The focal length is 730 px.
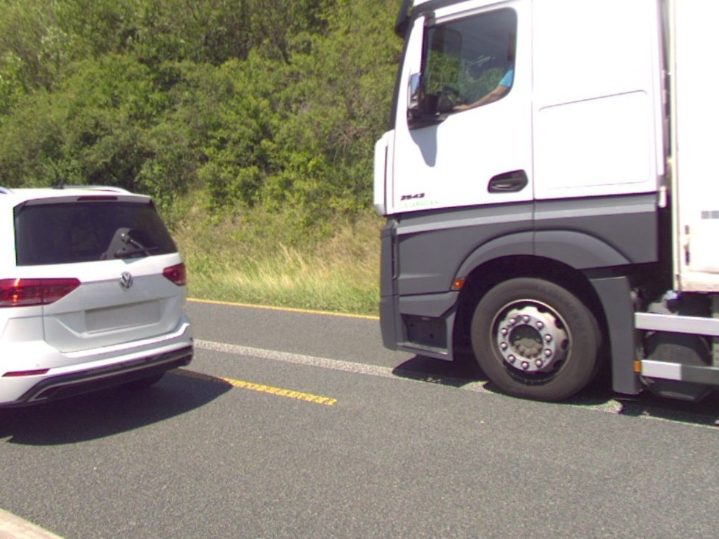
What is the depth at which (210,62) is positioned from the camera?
1959 centimetres

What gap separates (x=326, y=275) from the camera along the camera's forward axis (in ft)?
12.6

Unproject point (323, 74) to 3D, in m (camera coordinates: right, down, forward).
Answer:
(-0.75, -3.96, 15.22)

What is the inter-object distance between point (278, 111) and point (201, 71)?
2.14 meters

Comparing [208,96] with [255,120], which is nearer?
[255,120]

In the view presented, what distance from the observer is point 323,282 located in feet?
12.6

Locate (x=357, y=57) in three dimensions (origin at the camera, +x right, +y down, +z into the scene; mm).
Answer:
(-53, -4521, 16069)

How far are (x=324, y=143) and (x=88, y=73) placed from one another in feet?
27.2

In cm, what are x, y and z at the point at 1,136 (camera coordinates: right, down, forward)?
(-1089, -391, 2078)

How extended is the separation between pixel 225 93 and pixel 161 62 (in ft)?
9.83

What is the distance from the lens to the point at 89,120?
1785 cm

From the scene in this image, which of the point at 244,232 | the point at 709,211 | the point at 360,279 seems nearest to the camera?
the point at 244,232

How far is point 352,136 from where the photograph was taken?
14.9 metres

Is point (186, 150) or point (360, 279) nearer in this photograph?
point (360, 279)

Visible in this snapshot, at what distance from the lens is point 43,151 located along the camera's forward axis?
1935cm

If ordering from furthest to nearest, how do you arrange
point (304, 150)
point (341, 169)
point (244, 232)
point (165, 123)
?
point (165, 123)
point (304, 150)
point (341, 169)
point (244, 232)

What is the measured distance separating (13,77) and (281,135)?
1174 cm

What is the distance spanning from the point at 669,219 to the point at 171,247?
128 inches

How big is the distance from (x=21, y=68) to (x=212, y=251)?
21739mm

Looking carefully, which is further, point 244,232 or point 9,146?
point 9,146

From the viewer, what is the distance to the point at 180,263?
343 centimetres

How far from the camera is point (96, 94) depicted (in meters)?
18.7

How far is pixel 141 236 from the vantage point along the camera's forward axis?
151 inches
